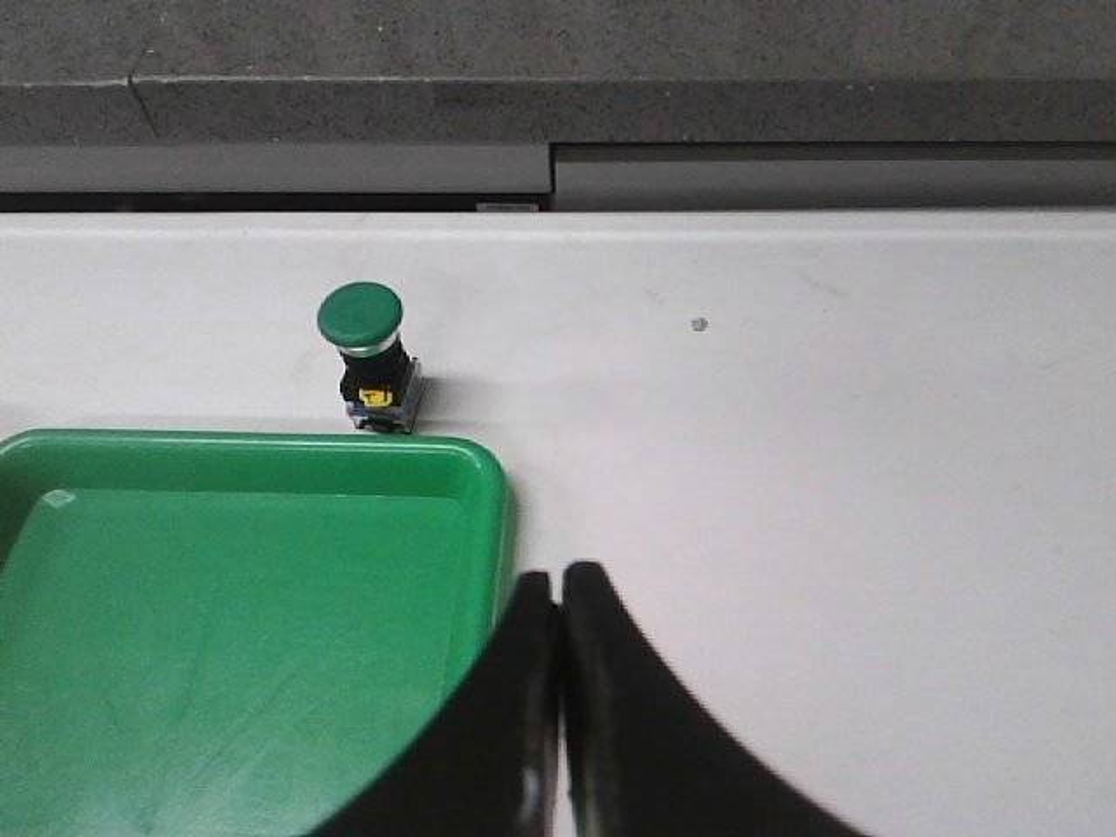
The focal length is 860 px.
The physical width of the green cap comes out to 4 cm.
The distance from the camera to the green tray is 38 cm.
